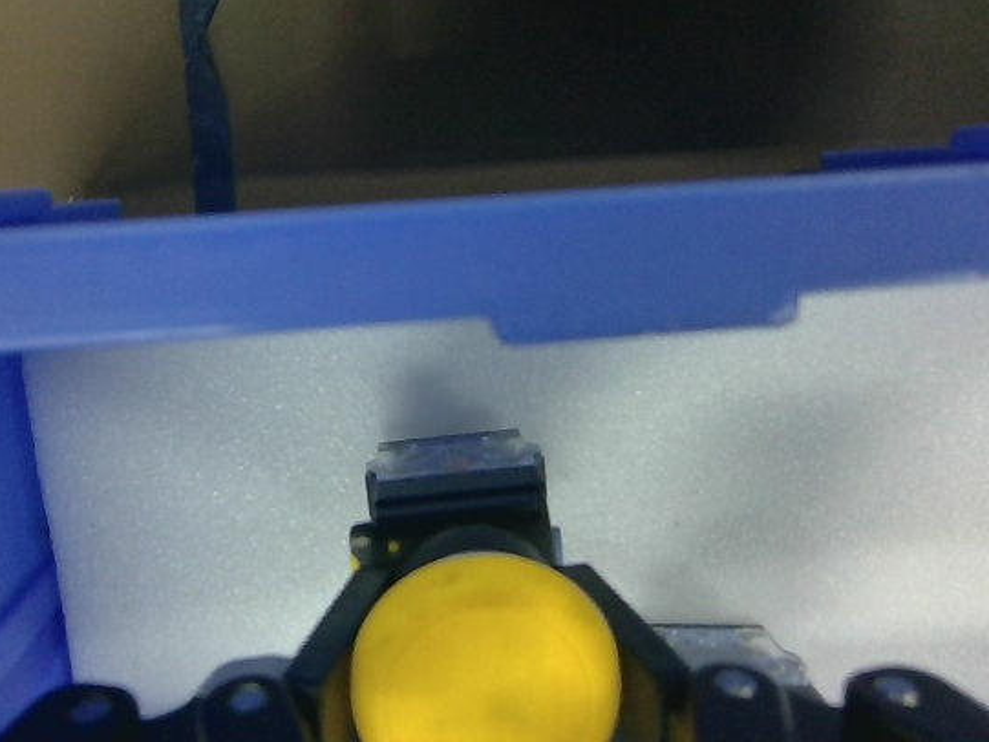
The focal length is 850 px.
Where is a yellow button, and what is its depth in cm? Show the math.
Position in the image: (483, 649)
Endpoints: (355, 647), (615, 647)
Apparent size = 615 − 355 = 260 px
Real size ≈ 3.9 cm
Depth = focal length × real size / apparent size = 850 × 3.9 / 260 = 12.8 cm
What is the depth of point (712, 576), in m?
0.207
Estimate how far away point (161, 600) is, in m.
0.201
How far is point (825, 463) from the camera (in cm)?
20.4
